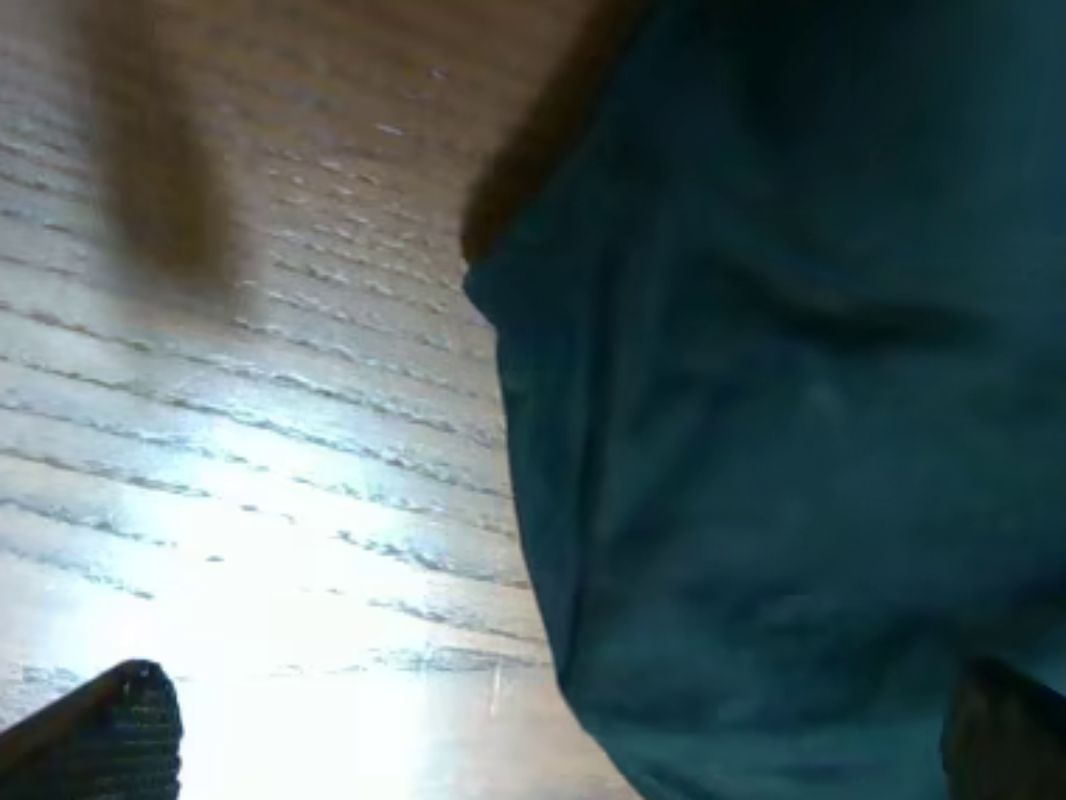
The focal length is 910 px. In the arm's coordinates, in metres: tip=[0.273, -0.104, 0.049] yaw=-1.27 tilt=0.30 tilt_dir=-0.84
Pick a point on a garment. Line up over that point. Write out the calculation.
Garment: pixel (952, 293)
Spot straight below the gripper: (440, 468)
Error right in the picture ≈ 0.093 m
Error up in the picture ≈ 0.026 m
Picture right, in the arm's axes = (cos(yaw), sin(yaw)) = (cos(-1.27), sin(-1.27)) = (0.296, -0.955)
Picture up, in the arm's axes = (-sin(yaw), cos(yaw)) = (0.955, 0.296)
Move = error right × picture right + error up × picture up = 0.093 × (0.296, -0.955) + 0.026 × (0.955, 0.296) = (0.052, -0.081) m
Goal = tip + move = (0.273, -0.104) + (0.052, -0.081) = (0.325, -0.185) m
Distance to move = √(0.052² + (-0.081)²) = 0.096 m
Already lined up (within 0.02 m)? 0.096 ≥ 0.02, so no
